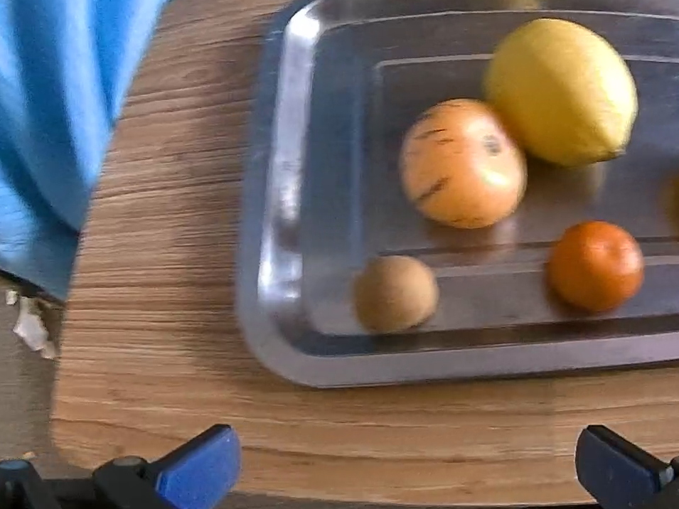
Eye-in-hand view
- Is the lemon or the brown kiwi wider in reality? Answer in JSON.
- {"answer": "lemon"}
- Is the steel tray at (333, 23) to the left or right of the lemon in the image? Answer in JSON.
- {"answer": "left"}
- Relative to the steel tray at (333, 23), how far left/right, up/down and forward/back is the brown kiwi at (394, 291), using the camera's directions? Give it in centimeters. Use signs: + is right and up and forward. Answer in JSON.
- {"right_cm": 3.5, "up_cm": -14.3, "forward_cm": -6.4}
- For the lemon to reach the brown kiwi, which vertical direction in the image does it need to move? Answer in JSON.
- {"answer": "down"}
